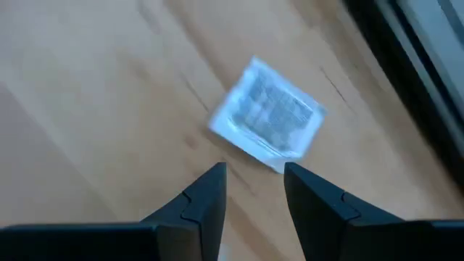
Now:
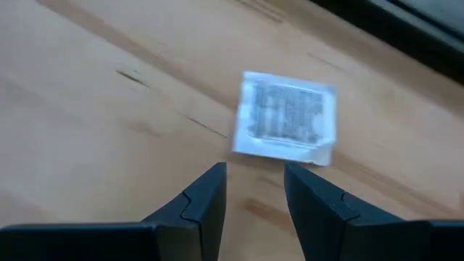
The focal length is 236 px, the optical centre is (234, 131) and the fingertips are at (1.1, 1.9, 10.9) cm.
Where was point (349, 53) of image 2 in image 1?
[357, 85]
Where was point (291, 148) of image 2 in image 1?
[260, 148]
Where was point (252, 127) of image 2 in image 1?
[235, 114]
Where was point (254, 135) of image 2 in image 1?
[234, 122]
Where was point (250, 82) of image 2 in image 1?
[254, 71]
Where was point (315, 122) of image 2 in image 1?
[293, 134]
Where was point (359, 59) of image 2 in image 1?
[362, 96]
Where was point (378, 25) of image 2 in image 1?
[397, 71]
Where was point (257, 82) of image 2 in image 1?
[260, 74]
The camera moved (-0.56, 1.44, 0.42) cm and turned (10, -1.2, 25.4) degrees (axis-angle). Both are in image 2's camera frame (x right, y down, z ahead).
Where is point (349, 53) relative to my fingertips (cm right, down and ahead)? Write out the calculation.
In image 1: (357, 85)
Lens distortion: small
Corrected for the turn = (357, 85) rotated by (-10, 1.2, -25.4) degrees = (336, 77)
Parallax in y = 77 − 53 = 24 px
Pixels from centre = 77 − 131 = -54 px
Depth = (focal length × move down − pixels from centre × move ahead) ÷ parallax = (236 × 1.44 − (-54) × 0.42) ÷ 24 = (339.84 − (-22.68)) ÷ 24 = 362.52 ÷ 24 = 15.1 cm
Right of the camera = (x − centre x) × depth ÷ focal length = (349 − 234) × 15.1 ÷ 236 = 7.4 cm
Down from the camera = (y − centre y) × depth ÷ focal length = (53 − 131) × 15.1 ÷ 236 = -5.0 cm
From the fingertips = (right, down, depth) − fingertips = (7.4, -5.0, 15.1) − (1.1, 1.9, 10.9) = (6.3, -6.9, 4.2) cm
Between the fingers? no
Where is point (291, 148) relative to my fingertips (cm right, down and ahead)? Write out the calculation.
In image 1: (260, 148)
Lens distortion: small
Corrected for the turn = (260, 148) rotated by (-10, 1.2, -25.4) degrees = (280, 175)
Parallax in y = 175 − 148 = 27 px
Pixels from centre = 175 − 131 = 44 px
Depth = (focal length × move down − pixels from centre × move ahead) ÷ parallax = (236 × 1.44 − 44 × 0.42) ÷ 27 = (339.84 − 18.48) ÷ 27 = 321.36 ÷ 27 = 11.9 cm
Right of the camera = (x − centre x) × depth ÷ focal length = (291 − 234) × 11.9 ÷ 236 = 2.9 cm
Down from the camera = (y − centre y) × depth ÷ focal length = (148 − 131) × 11.9 ÷ 236 = 0.9 cm
From the fingertips = (right, down, depth) − fingertips = (2.9, 0.9, 11.9) − (1.1, 1.9, 10.9) = (1.8, -1.0, 1.0) cm
Between the fingers? maybe
